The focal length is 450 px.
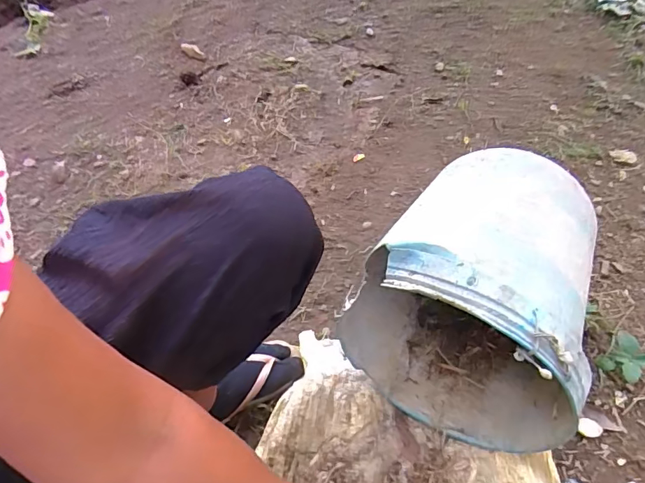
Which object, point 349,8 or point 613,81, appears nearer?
point 613,81

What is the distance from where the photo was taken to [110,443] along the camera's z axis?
0.266m

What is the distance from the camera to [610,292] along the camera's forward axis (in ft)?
2.458

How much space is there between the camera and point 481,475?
0.602 metres

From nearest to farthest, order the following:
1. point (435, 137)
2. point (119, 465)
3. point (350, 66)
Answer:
point (119, 465)
point (435, 137)
point (350, 66)

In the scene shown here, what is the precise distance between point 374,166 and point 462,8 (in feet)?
2.464

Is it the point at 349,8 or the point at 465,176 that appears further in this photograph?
the point at 349,8

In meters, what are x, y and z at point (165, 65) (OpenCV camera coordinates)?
(-0.444, -0.501, 1.317)

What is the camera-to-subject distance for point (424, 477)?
0.615m

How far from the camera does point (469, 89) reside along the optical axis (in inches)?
44.41

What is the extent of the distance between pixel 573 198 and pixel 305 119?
69.1 cm

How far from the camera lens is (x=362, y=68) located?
3.982 feet

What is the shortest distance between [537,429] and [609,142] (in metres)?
0.727

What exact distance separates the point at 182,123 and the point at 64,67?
19.93 inches

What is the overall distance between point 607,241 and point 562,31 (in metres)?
0.761

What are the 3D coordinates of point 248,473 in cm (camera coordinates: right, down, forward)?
(-5.5, 17.3, 34.2)

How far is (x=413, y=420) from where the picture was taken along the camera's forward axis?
25.94 inches

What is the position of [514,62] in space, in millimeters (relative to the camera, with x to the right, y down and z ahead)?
(513, -478, 1181)

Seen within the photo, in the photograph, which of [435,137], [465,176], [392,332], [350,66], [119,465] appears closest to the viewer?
[119,465]

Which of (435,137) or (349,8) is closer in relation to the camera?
(435,137)

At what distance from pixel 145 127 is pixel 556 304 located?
995 millimetres

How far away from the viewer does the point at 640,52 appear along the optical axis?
1.172 meters

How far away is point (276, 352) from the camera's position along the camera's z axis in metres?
0.717
